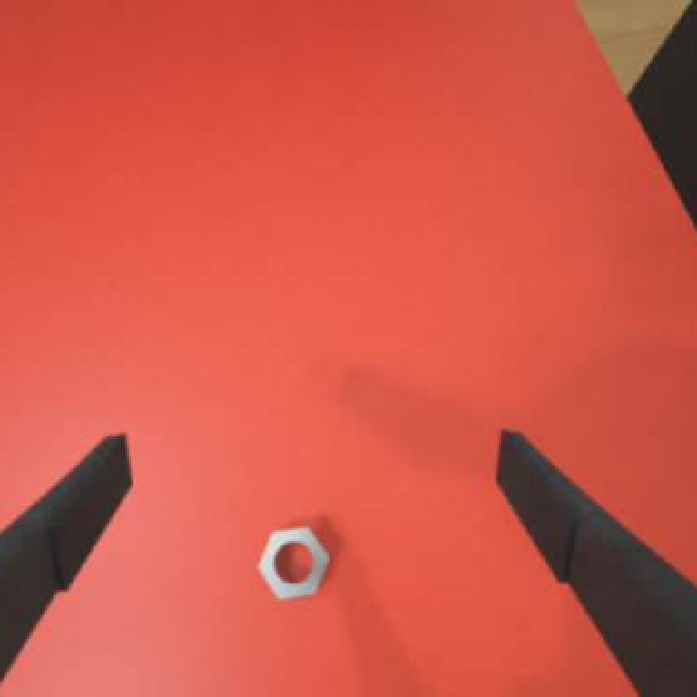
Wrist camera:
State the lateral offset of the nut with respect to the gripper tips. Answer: 0.019 meters left
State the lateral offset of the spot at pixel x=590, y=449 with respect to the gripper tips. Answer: 0.133 meters right
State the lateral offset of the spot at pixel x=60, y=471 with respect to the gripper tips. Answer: 0.119 meters left
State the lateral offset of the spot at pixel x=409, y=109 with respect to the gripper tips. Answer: 0.061 meters right
